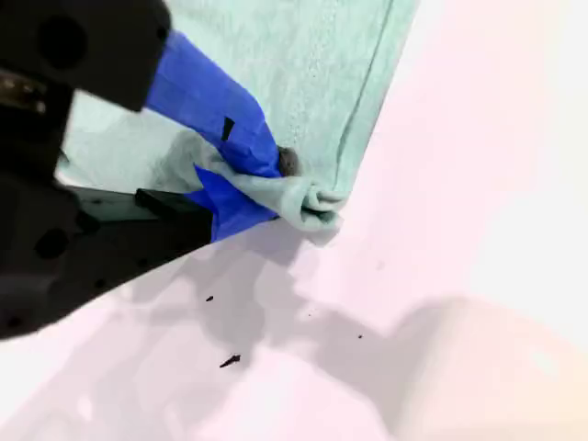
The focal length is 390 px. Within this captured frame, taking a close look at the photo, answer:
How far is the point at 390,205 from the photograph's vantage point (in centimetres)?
9.4

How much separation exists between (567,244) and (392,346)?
1.71 inches

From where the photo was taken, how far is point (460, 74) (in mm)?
87

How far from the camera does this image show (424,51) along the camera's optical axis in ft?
0.297

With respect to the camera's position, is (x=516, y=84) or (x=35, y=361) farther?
(x=35, y=361)

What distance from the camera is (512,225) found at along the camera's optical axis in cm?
8.1

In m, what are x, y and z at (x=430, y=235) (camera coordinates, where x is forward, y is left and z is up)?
(0.089, -0.026, -0.006)

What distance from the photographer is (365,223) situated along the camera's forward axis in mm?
97

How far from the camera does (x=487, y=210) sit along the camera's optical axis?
0.274ft

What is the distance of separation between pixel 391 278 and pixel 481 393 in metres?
0.030

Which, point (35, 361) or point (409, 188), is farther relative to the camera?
point (35, 361)

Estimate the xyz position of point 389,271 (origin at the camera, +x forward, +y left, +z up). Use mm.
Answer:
(93, -18, -15)

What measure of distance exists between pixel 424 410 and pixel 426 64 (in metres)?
0.084

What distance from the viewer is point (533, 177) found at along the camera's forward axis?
8.0cm

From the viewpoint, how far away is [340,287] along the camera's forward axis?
9.9 centimetres

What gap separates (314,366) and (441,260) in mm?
44
